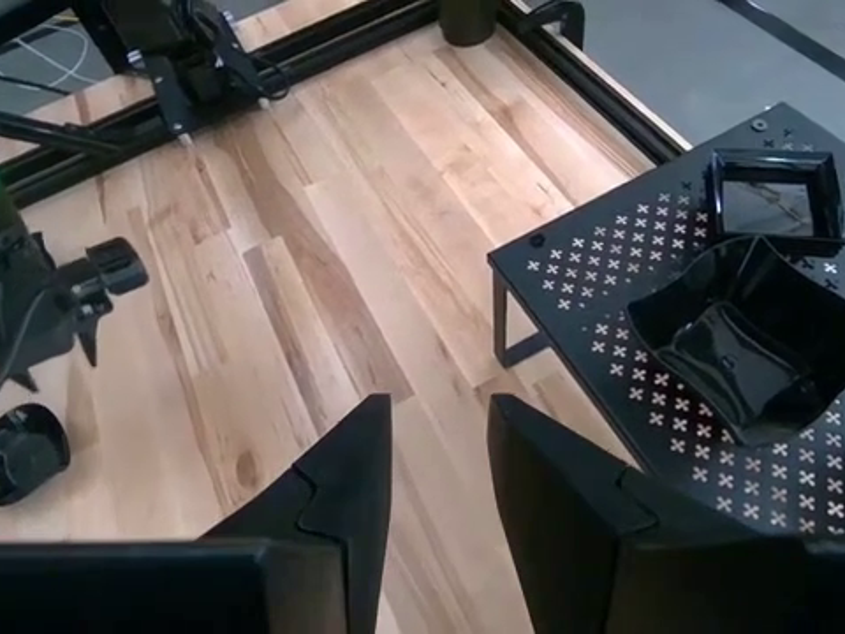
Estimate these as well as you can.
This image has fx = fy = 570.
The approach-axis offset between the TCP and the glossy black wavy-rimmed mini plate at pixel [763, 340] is 17.6 cm.
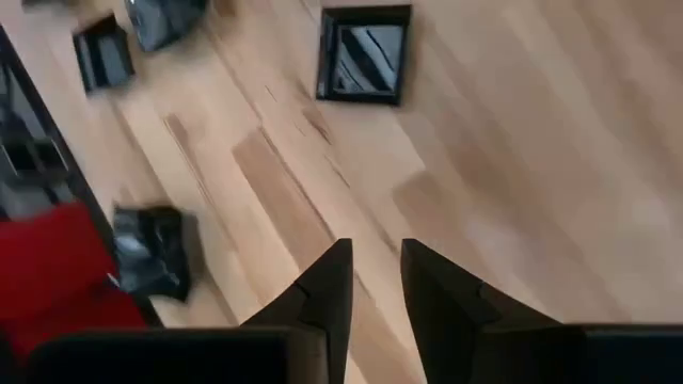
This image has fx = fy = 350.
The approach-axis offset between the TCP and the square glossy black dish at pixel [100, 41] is 25.1 cm.
